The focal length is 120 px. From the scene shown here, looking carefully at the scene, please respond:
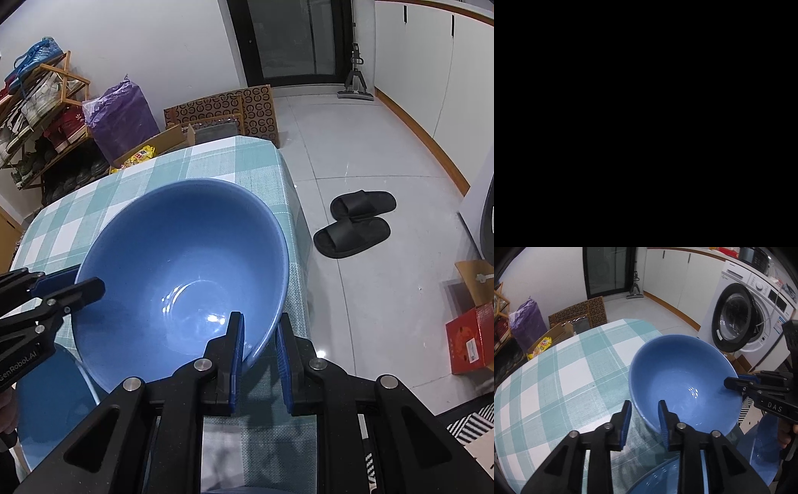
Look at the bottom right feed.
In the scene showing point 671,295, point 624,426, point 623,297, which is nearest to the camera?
point 624,426

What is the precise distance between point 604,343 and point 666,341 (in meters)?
0.17

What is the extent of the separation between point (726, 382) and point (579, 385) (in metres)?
0.27

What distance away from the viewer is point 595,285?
1146 millimetres

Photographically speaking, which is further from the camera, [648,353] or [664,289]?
[664,289]

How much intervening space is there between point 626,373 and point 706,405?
0.17 metres

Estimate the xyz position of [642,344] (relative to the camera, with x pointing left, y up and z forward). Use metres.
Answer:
(0.008, 0.072, 0.286)

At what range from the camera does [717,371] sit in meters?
0.18

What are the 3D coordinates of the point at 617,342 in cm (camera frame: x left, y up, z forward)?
(7.0, 7.7, 28.3)

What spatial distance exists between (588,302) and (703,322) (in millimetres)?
1003

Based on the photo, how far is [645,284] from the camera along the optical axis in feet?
4.61

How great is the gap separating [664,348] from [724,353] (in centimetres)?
85.0

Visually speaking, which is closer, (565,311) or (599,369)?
(599,369)

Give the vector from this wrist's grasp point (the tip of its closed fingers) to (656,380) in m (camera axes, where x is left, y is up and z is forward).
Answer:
(-0.020, 0.022, 0.070)

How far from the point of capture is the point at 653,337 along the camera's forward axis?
0.31 metres

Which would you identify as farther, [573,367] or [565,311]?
[565,311]

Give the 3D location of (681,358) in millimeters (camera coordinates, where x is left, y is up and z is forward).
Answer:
(-67, 28, 206)

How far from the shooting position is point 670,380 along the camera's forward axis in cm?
21.0

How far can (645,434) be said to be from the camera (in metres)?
0.17

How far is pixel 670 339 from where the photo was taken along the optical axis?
0.606 ft

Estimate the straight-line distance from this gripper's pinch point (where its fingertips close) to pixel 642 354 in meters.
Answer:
0.07

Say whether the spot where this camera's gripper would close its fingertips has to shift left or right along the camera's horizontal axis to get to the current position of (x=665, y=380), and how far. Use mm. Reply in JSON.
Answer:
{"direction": "right", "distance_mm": 38}

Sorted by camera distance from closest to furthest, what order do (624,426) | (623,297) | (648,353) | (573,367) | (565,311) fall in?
1. (624,426)
2. (648,353)
3. (573,367)
4. (565,311)
5. (623,297)

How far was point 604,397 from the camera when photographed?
0.20m

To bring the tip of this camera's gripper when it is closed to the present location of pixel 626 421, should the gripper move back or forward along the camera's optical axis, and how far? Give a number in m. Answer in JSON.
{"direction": "back", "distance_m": 0.041}

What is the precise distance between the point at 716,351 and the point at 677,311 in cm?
130.1

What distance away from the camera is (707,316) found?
815 mm
